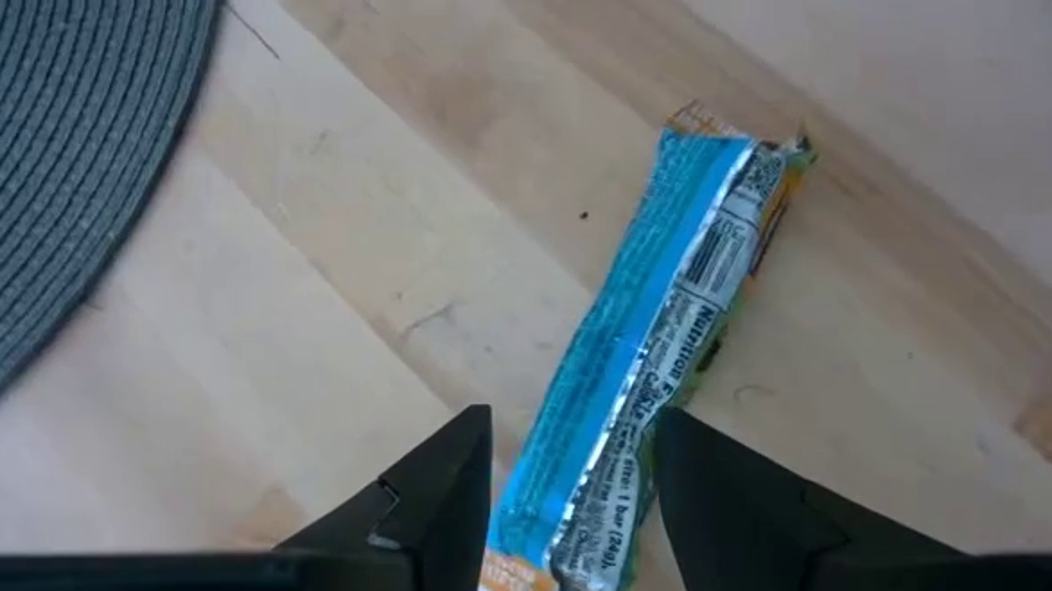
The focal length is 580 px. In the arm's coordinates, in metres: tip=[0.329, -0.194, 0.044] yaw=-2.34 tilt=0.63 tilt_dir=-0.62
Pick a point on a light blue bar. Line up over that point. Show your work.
Light blue bar: pixel (650, 367)
Where the gripper would land: (576, 437)
Error right in the picture ≈ 0.017 m
Error up in the picture ≈ 0.015 m
Picture right, in the arm's axes = (cos(yaw), sin(yaw)) = (cos(-2.34), sin(-2.34)) = (-0.696, -0.718)
Picture up, in the arm's axes = (-sin(yaw), cos(yaw)) = (0.718, -0.696)
Move = error right * picture right + error up * picture up = 0.017 * (-0.696, -0.718) + 0.015 * (0.718, -0.696) = (-0.001, -0.023) m
Goal = tip + move = (0.329, -0.194) + (-0.001, -0.023) = (0.328, -0.217) m
Length of the move = sqrt((-0.001)^2 + (-0.023)^2) = 0.023 m
Lined up before the move (within 0.02 m)? 0.023 >= 0.02, so no
